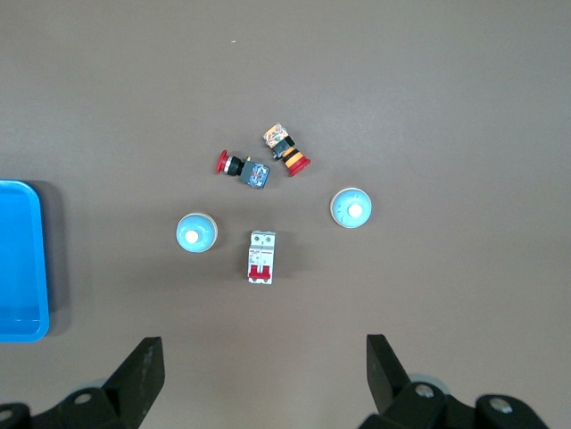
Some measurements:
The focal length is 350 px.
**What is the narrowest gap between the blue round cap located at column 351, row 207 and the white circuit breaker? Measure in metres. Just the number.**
0.091

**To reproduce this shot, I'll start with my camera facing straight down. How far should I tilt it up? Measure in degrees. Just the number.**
9

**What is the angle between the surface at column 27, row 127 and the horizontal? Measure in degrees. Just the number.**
0

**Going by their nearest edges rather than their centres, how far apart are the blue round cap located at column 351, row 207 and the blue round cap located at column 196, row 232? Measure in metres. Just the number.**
0.178

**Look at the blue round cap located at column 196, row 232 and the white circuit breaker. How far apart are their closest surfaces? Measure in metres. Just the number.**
0.056

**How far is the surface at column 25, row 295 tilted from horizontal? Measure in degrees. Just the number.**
1

